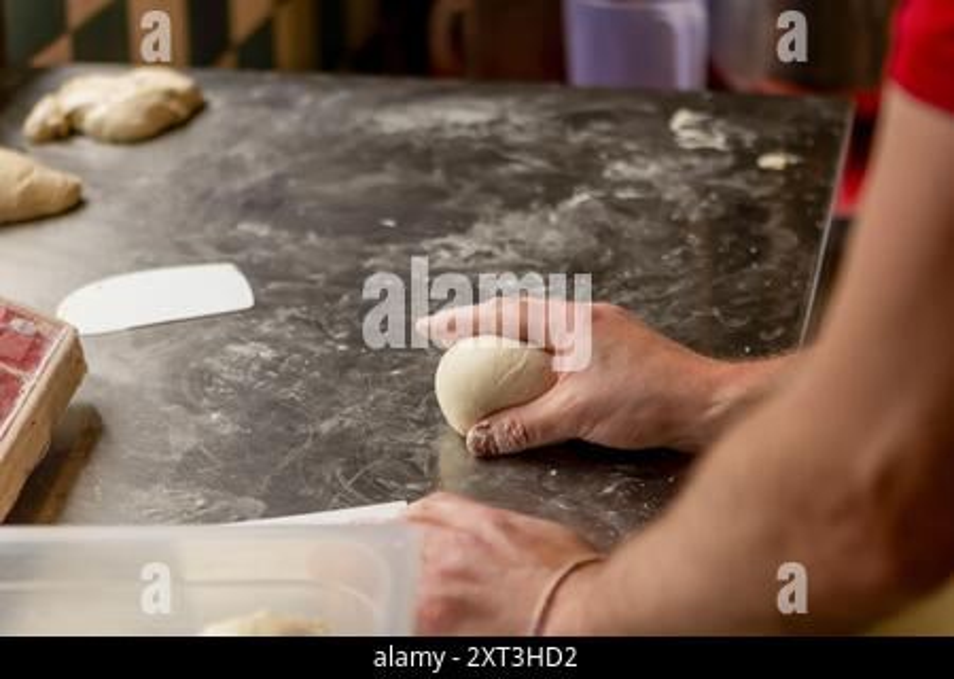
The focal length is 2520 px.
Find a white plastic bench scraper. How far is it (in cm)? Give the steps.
Location: (155, 298)
Edges: (58, 312), (249, 285)
Apparent span = sqrt((249 - 58)^2 + (312 - 285)^2) = 193 px
Physical span: about 13.0 cm
Depth = focal length * physical span / apparent span = 2520 * 13.0 / 193 = 169.7 cm
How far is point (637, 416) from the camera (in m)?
1.49
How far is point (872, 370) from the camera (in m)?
1.11
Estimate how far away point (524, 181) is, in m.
1.90
